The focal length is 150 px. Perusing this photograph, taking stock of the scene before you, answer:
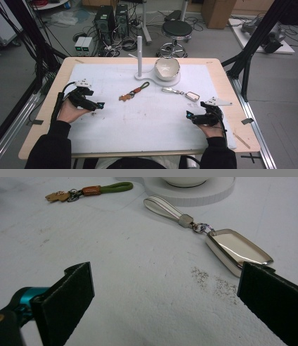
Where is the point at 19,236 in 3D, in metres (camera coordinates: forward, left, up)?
(0.243, 0.208, 0.040)

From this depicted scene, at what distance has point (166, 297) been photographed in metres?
0.15

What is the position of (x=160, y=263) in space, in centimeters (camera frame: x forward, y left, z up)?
(18.0, -1.3, -0.2)

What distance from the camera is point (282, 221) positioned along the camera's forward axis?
0.20m

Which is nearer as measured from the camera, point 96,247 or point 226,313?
point 226,313

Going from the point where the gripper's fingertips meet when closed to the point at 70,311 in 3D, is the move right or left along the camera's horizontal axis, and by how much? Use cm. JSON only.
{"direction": "left", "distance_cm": 4.5}

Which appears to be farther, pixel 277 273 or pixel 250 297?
pixel 277 273

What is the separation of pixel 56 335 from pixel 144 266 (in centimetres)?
12.5

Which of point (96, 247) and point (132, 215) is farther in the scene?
point (132, 215)

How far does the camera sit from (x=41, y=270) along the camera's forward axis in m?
0.19

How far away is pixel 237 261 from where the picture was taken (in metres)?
0.16

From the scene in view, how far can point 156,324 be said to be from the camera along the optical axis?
0.14 m

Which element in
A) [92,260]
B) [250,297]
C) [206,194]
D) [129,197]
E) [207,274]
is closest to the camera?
[250,297]

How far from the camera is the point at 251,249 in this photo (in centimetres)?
16.4

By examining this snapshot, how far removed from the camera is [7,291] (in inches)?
6.91

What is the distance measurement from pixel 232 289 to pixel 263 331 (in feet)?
0.14

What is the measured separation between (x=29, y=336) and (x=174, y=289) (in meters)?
0.14

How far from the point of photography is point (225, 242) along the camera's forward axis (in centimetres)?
17.4

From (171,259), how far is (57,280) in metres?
0.14

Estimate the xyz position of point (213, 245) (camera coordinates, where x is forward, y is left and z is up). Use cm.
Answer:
(17.6, -7.4, 1.8)

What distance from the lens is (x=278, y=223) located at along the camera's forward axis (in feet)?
0.66

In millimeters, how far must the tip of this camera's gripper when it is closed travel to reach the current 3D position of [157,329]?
57

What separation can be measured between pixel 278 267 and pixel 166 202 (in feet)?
0.53

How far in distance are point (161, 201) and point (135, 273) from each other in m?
0.13

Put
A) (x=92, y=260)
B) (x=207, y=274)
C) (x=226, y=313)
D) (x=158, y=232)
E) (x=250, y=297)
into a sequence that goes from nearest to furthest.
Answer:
1. (x=250, y=297)
2. (x=226, y=313)
3. (x=207, y=274)
4. (x=92, y=260)
5. (x=158, y=232)

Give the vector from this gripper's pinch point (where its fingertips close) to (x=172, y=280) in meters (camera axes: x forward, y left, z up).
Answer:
(0.051, -0.016, -0.014)

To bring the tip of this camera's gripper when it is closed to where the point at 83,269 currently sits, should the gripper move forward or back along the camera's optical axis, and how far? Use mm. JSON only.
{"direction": "back", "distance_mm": 31}
